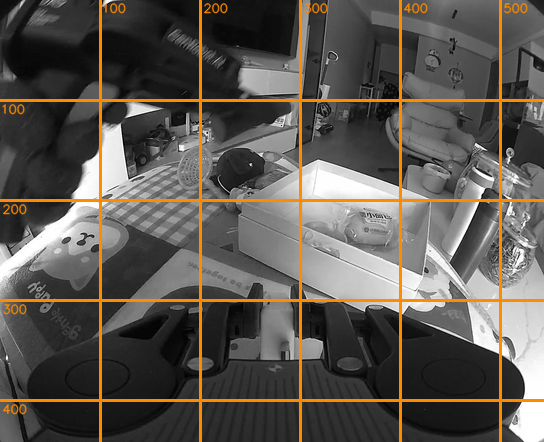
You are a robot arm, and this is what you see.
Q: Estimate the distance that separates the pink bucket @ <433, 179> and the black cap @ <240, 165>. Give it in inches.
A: Around 31.7 inches, point to point.
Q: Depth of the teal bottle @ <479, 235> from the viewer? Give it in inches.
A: It's 14.8 inches away.
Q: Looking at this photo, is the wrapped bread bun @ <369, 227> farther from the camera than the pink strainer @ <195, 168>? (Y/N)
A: N
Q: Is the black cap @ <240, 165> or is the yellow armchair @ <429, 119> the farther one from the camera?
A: The yellow armchair is further.
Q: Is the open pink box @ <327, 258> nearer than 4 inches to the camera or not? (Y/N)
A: N
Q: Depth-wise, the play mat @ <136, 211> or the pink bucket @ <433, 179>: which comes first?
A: The play mat is the nearer one.
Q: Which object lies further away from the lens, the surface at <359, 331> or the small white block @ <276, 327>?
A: It's the small white block @ <276, 327>.
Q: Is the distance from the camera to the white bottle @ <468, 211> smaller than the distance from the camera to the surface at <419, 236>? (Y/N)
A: N
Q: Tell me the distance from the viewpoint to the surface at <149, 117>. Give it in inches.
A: That's 48.8 inches.
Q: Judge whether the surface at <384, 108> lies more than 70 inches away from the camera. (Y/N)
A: Y
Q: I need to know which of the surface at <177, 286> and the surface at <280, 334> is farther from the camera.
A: That's the surface at <177, 286>.
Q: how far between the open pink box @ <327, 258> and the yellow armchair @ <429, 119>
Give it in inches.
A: About 90.9 inches, straight-line.
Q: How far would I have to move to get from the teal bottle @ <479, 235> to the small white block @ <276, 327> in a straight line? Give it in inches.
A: Approximately 18.9 inches.
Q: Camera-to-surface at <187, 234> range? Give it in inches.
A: 12.8 inches or so.
